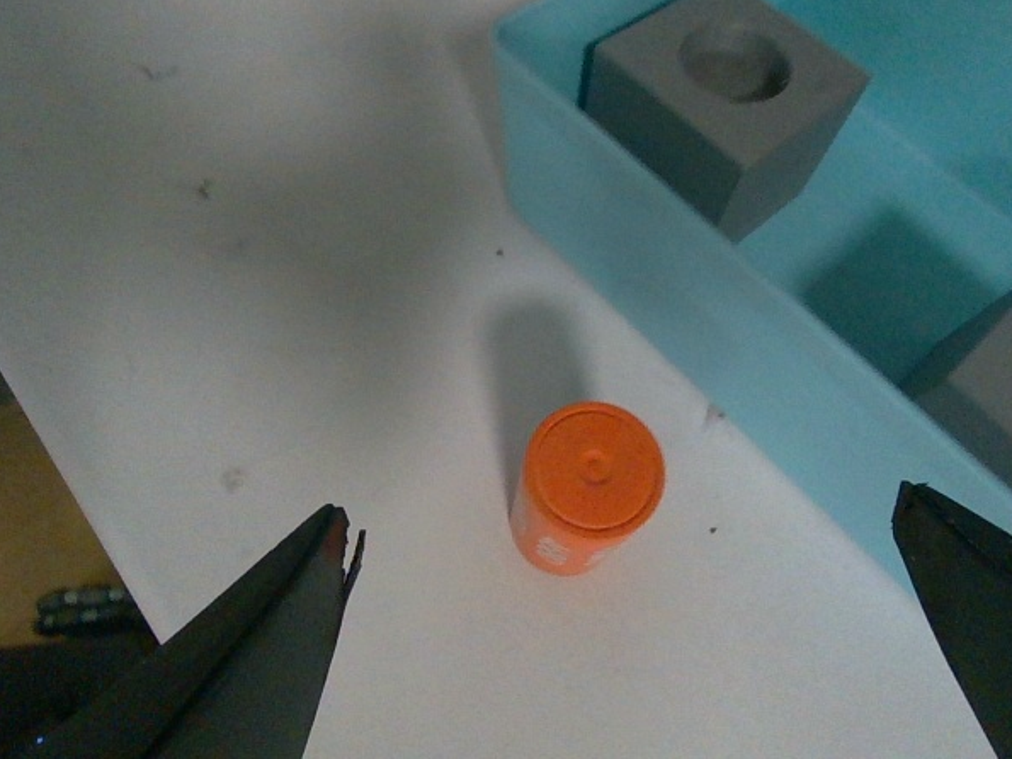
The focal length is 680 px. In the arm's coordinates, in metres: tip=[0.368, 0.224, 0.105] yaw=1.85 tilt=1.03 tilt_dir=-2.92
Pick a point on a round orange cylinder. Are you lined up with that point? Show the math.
Round orange cylinder: at (591, 487)
Spot straight below the gripper: (504, 647)
Error right in the picture ≈ 0.019 m
Error up in the picture ≈ 0.038 m
Picture right, in the arm's axes = (cos(yaw), sin(yaw)) = (cos(1.85), sin(1.85)) = (-0.276, 0.961)
Picture up, in the arm's axes = (-sin(yaw), cos(yaw)) = (-0.961, -0.276)
Move = error right × picture right + error up × picture up = 0.019 × (-0.276, 0.961) + 0.038 × (-0.961, -0.276) = (-0.042, 0.008) m
Goal = tip + move = (0.368, 0.224) + (-0.042, 0.008) = (0.326, 0.232) m
Distance to move = √((-0.042)² + 0.008²) = 0.043 m
Lined up (within 0.02 m)? 0.043 ≥ 0.02, so no
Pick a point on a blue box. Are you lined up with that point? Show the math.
Blue box: at (944, 193)
Spot straight below the gripper: (504, 647)
Error right in the picture ≈ 0.239 m
Error up in the picture ≈ 0.242 m
Picture right, in the arm's axes = (cos(yaw), sin(yaw)) = (cos(1.85), sin(1.85)) = (-0.276, 0.961)
Picture up, in the arm's axes = (-sin(yaw), cos(yaw)) = (-0.961, -0.276)
Move = error right × picture right + error up × picture up = 0.239 × (-0.276, 0.961) + 0.242 × (-0.961, -0.276) = (-0.299, 0.163) m
Goal = tip + move = (0.368, 0.224) + (-0.299, 0.163) = (0.069, 0.387) m
Distance to move = √((-0.299)² + 0.163²) = 0.341 m
Lined up (within 0.02 m)? 0.341 ≥ 0.02, so no
